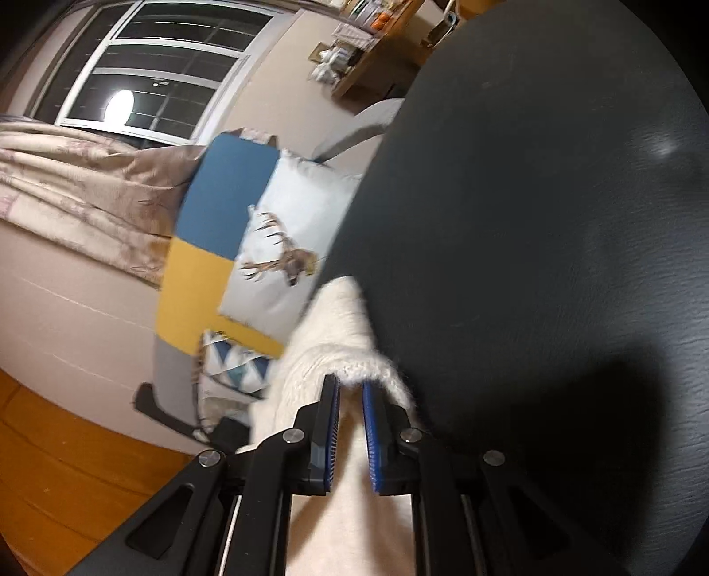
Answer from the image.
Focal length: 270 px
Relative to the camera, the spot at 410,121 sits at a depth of 21.6 centimeters.
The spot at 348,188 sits 65.3 centimeters from the camera.
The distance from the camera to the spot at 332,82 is 80.1 centimeters.
